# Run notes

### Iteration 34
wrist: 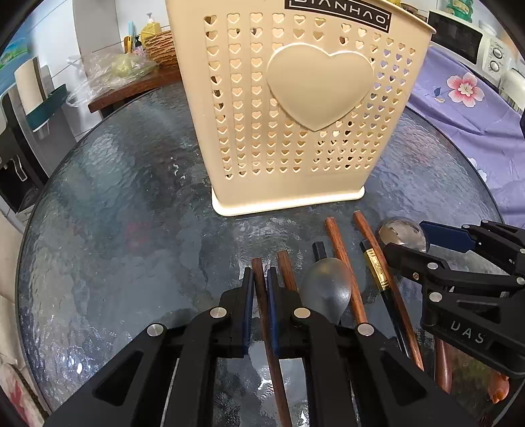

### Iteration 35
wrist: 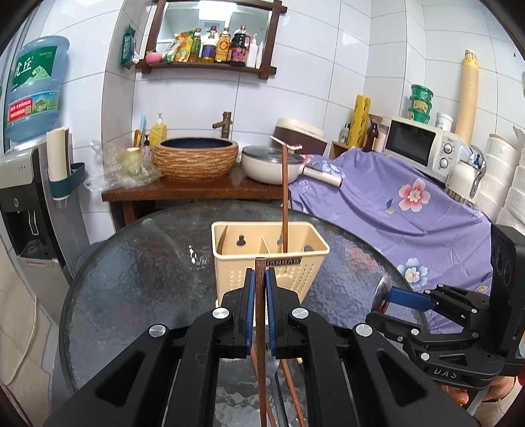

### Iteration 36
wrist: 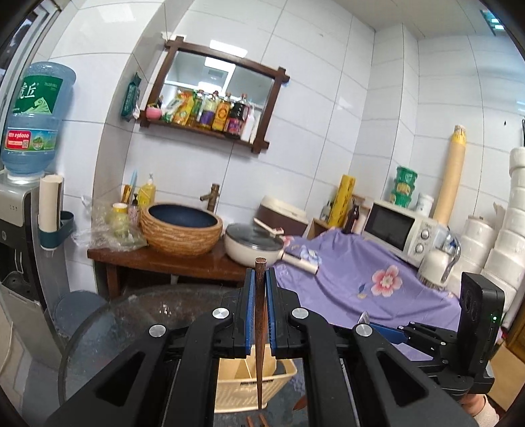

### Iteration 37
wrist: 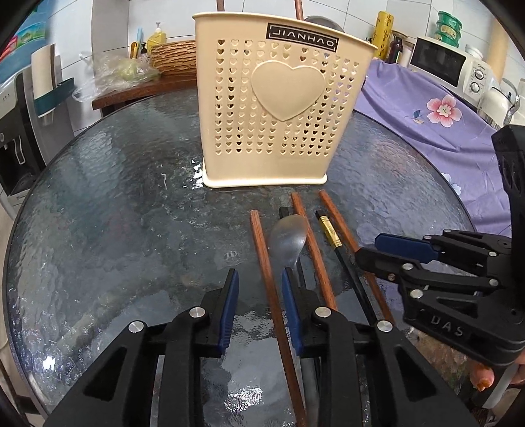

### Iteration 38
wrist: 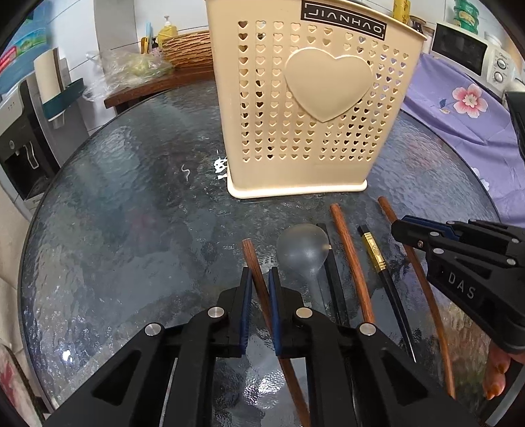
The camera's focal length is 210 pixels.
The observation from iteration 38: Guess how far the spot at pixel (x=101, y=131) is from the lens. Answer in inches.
Roughly 11.4 in.
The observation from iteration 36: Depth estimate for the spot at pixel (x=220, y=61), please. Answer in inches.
Roughly 37.8 in.
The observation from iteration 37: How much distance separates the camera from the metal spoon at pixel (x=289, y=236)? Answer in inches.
Roughly 5.7 in.
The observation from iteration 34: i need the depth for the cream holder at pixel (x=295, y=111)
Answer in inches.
Roughly 3.8 in.
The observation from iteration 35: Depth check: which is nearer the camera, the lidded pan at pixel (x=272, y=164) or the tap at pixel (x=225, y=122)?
The lidded pan.
